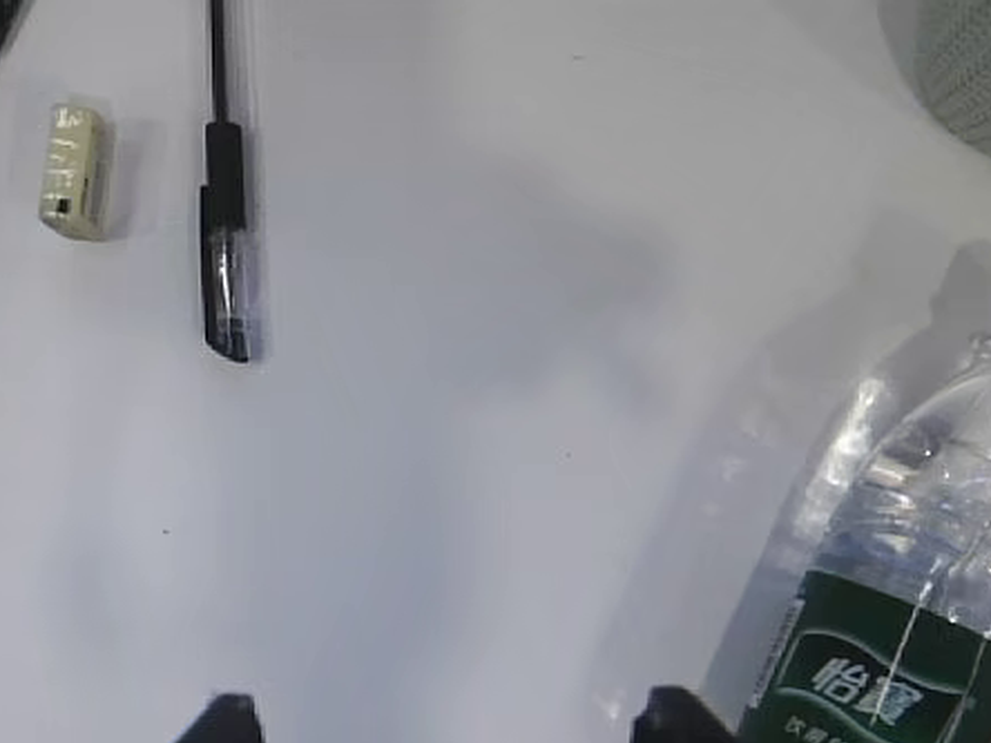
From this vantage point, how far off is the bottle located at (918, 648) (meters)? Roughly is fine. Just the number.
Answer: 0.26
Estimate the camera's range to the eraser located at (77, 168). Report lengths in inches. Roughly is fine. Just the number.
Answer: 12
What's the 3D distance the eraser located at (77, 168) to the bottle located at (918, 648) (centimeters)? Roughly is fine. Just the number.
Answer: 25
